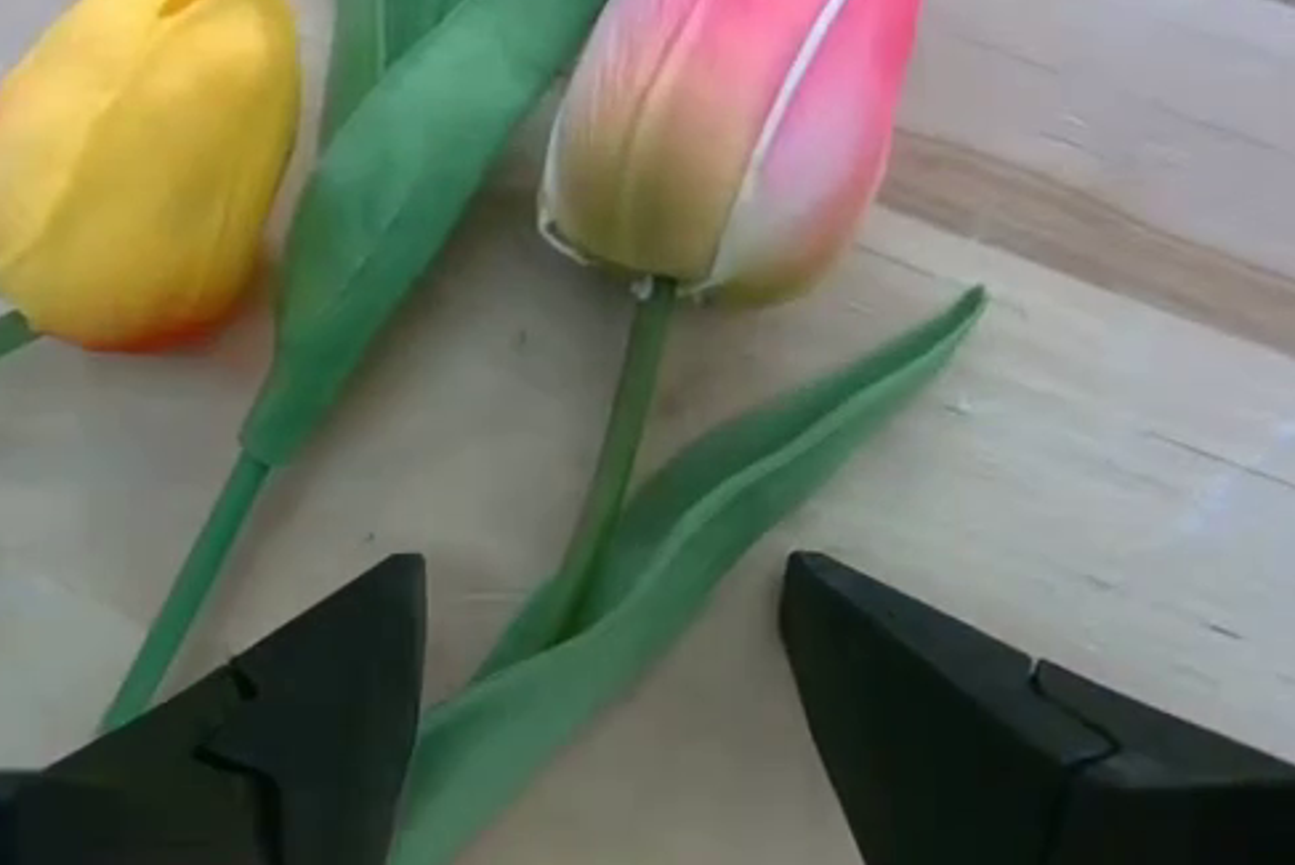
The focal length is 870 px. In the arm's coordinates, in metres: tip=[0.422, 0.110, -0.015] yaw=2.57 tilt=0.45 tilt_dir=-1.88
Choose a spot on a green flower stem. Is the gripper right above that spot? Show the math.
Green flower stem: pixel (3, 336)
Where the gripper would land: (629, 597)
Error right in the picture ≈ -0.080 m
Error up in the picture ≈ 0.033 m
Picture right, in the arm's axes = (cos(yaw), sin(yaw)) = (cos(2.57), sin(2.57)) = (-0.841, 0.541)
Picture up, in the arm's axes = (-sin(yaw), cos(yaw)) = (-0.541, -0.841)
Move = error right · picture right + error up · picture up = -0.080 · (-0.841, 0.541) + 0.033 · (-0.541, -0.841) = (0.049, -0.071) m
New position = tip + move = (0.422, 0.110) + (0.049, -0.071) = (0.471, 0.039) m
Length of the move = √(0.049² + (-0.071)²) = 0.086 m
Lined up (within 0.02 m)? 0.086 ≥ 0.02, so no
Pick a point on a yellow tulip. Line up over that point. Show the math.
Yellow tulip: pixel (128, 142)
Where the gripper would land: (629, 597)
Error right in the picture ≈ -0.053 m
Error up in the picture ≈ 0.051 m
Picture right, in the arm's axes = (cos(yaw), sin(yaw)) = (cos(2.57), sin(2.57)) = (-0.841, 0.541)
Picture up, in the arm's axes = (-sin(yaw), cos(yaw)) = (-0.541, -0.841)
Move = error right · picture right + error up · picture up = -0.053 · (-0.841, 0.541) + 0.051 · (-0.541, -0.841) = (0.017, -0.072) m
New position = tip + move = (0.422, 0.110) + (0.017, -0.072) = (0.439, 0.038) m
Length of the move = √(0.017² + (-0.072)²) = 0.074 m
Already lined up (within 0.02 m)? 0.074 ≥ 0.02, so no
